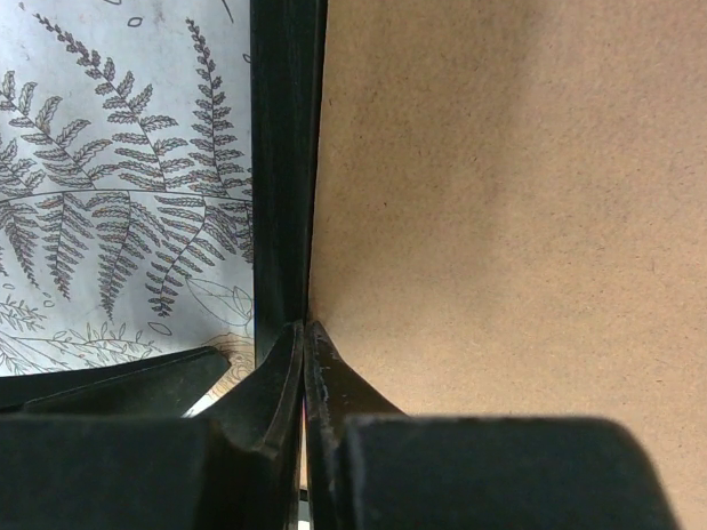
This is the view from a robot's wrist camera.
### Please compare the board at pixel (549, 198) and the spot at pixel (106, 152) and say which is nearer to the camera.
board at pixel (549, 198)

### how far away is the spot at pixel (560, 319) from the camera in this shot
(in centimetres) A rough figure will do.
14

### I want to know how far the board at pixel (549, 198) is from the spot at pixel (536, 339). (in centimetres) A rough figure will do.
4

